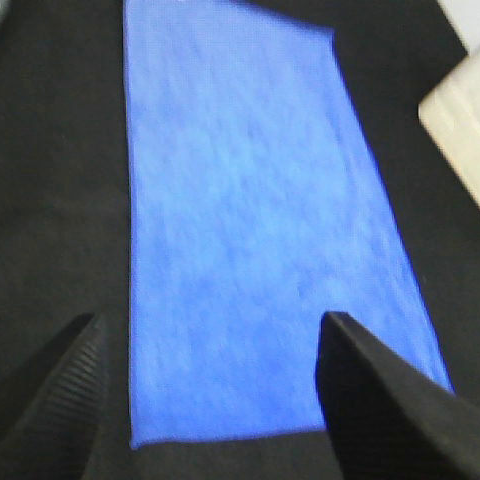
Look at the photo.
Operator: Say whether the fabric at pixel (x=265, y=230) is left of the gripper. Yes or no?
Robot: No
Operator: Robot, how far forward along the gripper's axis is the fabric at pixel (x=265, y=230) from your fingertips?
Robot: 35.8 cm
